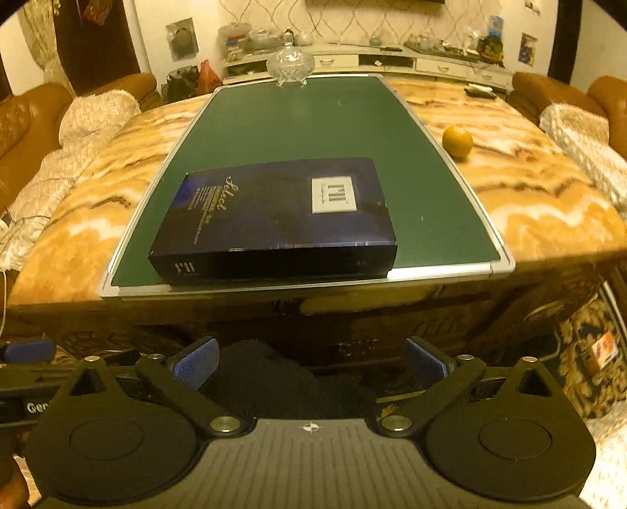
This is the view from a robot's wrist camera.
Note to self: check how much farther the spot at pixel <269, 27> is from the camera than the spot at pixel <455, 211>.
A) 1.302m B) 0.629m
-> A
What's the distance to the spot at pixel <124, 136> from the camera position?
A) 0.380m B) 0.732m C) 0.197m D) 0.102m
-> B
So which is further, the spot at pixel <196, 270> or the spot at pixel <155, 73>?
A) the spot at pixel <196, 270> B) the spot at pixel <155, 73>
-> B
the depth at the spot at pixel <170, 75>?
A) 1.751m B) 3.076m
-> A
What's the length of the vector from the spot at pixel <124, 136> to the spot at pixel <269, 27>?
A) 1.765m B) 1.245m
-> A
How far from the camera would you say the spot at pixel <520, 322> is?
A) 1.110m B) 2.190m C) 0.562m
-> C
